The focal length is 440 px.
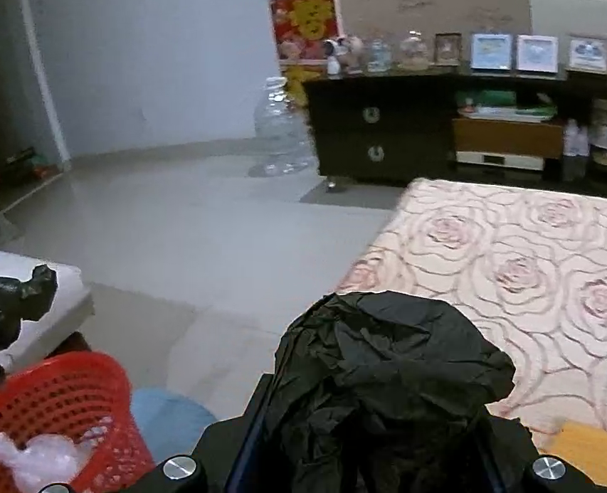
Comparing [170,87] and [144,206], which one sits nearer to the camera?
[144,206]

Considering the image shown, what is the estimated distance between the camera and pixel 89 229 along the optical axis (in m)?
1.988

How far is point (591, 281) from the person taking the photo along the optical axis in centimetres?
37.9

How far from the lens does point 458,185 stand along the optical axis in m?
0.621

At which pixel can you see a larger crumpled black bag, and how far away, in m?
(376, 452), 0.084 m

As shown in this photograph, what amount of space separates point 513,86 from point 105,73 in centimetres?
257.5

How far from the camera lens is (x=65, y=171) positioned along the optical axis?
3374 millimetres

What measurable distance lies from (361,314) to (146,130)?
114.71 inches

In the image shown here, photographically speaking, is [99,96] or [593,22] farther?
[99,96]

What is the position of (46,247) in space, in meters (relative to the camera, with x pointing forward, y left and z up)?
(1.966, 1.315, 0.017)

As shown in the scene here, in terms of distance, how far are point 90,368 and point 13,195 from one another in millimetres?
3813

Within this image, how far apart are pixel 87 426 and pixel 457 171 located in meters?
1.315

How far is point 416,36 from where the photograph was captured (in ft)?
4.262

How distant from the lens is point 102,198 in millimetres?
2372

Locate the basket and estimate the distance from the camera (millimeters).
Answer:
[42, 452], 310 millimeters

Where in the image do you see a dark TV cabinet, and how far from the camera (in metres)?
(583, 146), 1.269 metres

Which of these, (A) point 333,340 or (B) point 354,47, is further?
(B) point 354,47

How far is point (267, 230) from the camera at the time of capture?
152.2 cm

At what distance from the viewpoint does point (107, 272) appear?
1.553m

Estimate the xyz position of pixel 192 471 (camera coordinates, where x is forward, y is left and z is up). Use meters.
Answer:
(0.073, 0.022, -0.041)
